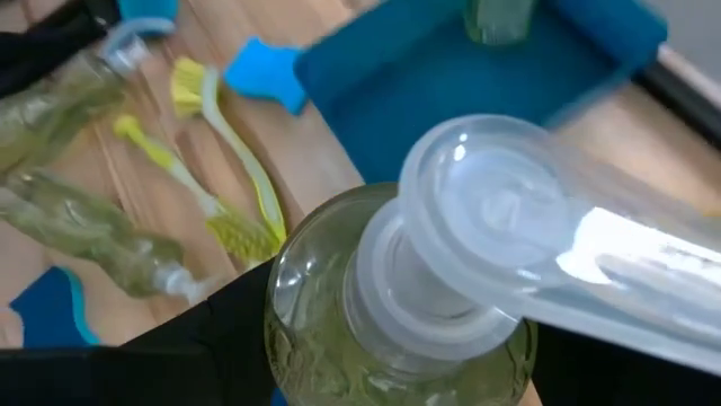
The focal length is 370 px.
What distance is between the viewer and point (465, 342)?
0.07 meters

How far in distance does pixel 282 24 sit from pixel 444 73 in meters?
0.21

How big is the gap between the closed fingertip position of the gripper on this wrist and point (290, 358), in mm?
43

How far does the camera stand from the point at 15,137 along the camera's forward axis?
0.42 m

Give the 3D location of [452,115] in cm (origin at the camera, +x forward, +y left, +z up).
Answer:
(35.4, -8.3, 8.5)

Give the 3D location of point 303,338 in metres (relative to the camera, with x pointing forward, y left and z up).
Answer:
(0.079, 0.014, -0.029)

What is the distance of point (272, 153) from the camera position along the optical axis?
0.39 meters

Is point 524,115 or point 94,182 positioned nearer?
point 524,115

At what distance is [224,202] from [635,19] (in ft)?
1.33

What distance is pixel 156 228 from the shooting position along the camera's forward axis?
40.0 cm

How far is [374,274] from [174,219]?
38.8cm

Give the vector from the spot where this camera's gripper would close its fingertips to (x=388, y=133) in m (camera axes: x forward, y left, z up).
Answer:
(0.258, -0.011, 0.089)

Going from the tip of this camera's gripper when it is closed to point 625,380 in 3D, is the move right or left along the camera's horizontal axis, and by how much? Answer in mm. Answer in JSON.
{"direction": "right", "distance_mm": 32}

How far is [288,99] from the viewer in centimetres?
38.8

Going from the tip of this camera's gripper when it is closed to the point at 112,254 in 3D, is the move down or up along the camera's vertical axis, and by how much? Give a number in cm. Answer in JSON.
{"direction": "down", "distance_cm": 2.9}

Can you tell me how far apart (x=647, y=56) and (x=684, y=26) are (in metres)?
0.09

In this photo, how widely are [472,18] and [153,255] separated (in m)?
0.38

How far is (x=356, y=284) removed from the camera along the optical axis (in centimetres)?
7.5

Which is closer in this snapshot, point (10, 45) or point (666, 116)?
point (666, 116)

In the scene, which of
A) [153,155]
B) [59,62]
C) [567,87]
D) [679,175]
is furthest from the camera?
[59,62]

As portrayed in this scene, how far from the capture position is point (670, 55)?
313mm

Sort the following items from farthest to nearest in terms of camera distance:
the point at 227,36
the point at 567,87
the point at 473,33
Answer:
the point at 227,36, the point at 473,33, the point at 567,87

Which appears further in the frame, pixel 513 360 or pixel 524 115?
pixel 524 115

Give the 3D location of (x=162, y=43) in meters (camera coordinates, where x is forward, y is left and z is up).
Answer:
(0.482, 0.271, 0.213)

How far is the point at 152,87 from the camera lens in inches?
18.22

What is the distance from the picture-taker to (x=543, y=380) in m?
0.08

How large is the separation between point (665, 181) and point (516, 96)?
0.459 ft
